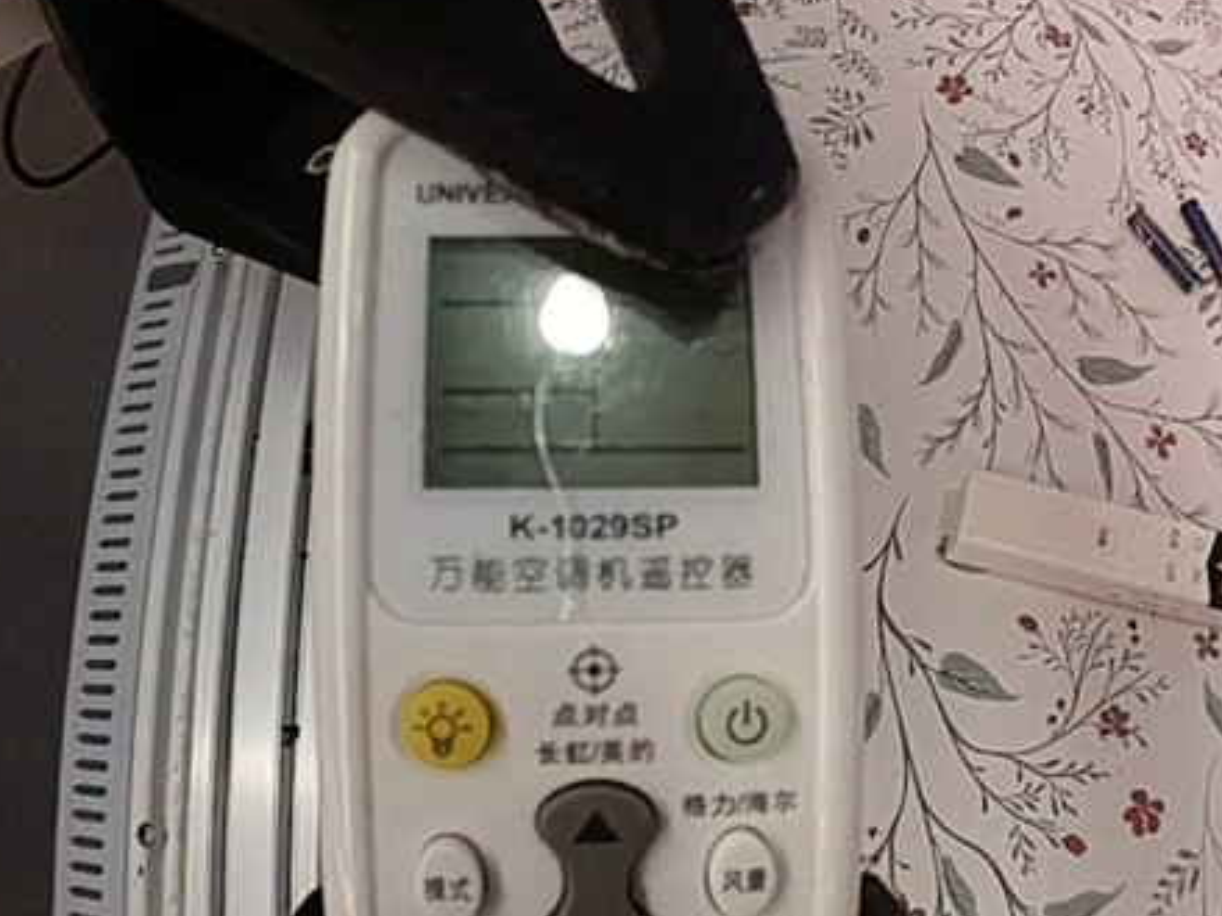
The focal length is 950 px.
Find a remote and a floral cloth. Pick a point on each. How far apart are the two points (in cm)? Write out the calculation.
Remote: at (588, 627), depth ≈ 7.8 cm
Floral cloth: at (1181, 845), depth ≈ 27.3 cm
Difference in the image plane ≈ 25.0 cm
Depth difference = 27.3 − 7.8 = 19.5 cm
Distance = √(difference in the image plane² + depth difference²) = √(25.0² + 19.5²) = 31.7 cm
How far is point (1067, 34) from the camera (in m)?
0.416
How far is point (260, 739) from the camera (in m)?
0.344
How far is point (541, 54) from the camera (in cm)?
7.3
